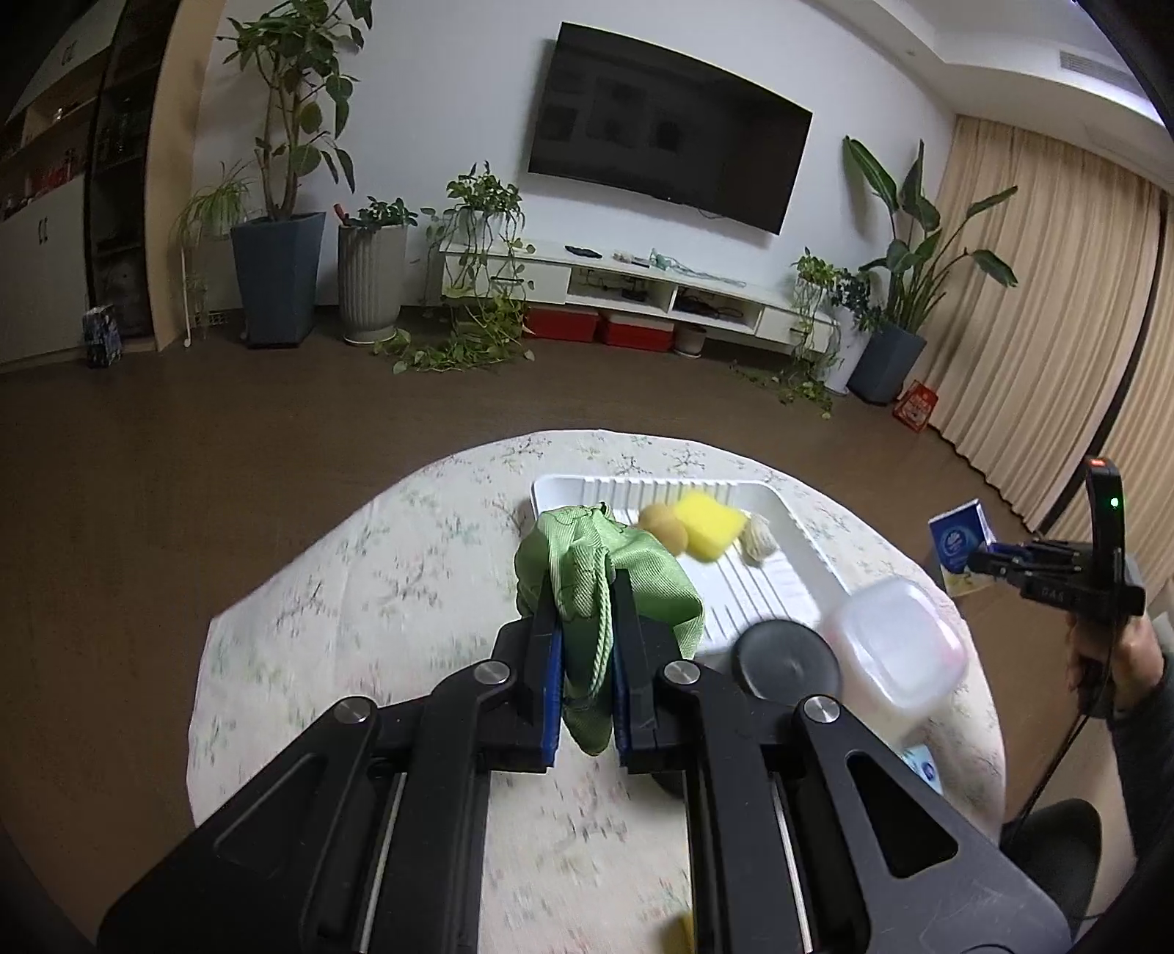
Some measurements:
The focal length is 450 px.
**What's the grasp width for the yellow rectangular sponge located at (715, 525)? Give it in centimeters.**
6.1 cm.

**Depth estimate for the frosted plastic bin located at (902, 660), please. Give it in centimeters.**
19.0 cm.

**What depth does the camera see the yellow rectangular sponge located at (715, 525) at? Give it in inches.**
16.1 in.

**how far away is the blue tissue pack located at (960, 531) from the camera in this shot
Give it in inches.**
11.1 in.

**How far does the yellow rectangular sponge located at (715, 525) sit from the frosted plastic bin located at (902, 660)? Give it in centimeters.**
23.2 cm.

